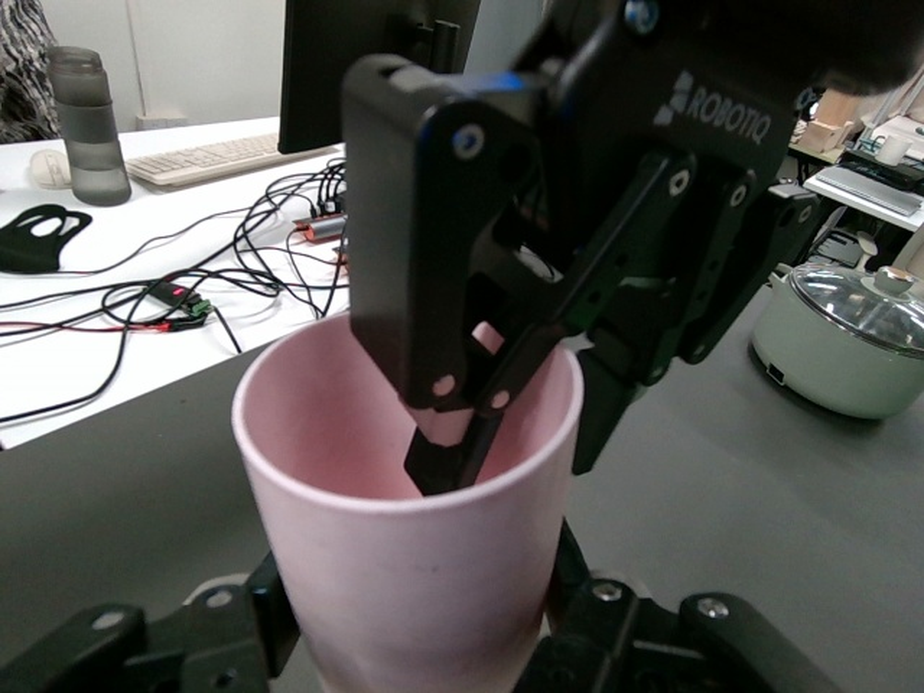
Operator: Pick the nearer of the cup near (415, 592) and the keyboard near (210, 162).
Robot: the cup
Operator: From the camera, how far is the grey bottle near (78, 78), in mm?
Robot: 773 millimetres
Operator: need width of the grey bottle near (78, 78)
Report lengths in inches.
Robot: 2.7 inches
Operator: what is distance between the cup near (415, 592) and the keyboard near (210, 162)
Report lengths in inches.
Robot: 44.1 inches
